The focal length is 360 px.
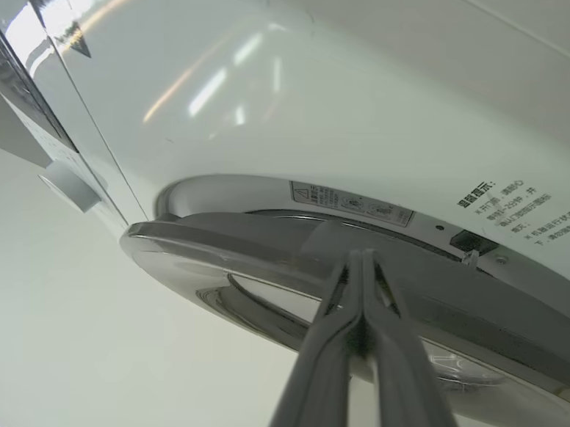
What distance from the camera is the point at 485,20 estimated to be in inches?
3.44

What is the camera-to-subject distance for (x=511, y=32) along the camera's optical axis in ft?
0.287

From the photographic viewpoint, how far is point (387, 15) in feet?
0.289

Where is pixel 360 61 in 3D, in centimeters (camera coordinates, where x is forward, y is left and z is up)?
(9.0, -1.9, 4.0)

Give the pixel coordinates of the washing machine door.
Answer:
(528, 351)

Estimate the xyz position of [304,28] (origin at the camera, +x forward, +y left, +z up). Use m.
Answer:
(0.090, -0.005, 0.047)

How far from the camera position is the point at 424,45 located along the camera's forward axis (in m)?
0.087

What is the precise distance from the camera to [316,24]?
0.089 m

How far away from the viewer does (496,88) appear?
85 mm

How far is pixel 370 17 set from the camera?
0.290 ft

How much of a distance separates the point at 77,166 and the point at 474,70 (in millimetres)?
318

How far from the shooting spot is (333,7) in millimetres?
89

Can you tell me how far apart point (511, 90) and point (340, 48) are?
0.153 ft
